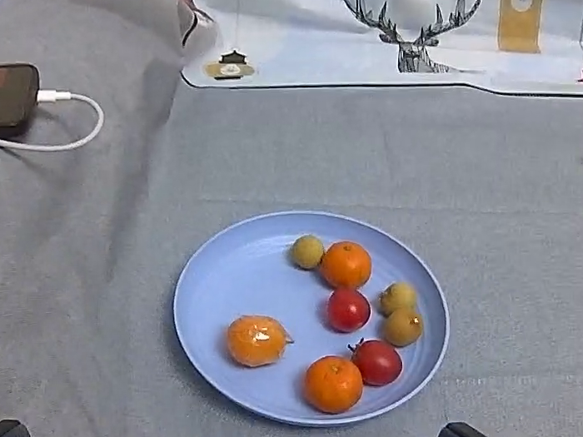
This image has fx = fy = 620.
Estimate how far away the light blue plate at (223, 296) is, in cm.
44.6
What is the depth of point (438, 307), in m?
0.441
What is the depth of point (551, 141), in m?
0.619
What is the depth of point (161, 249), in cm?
50.0
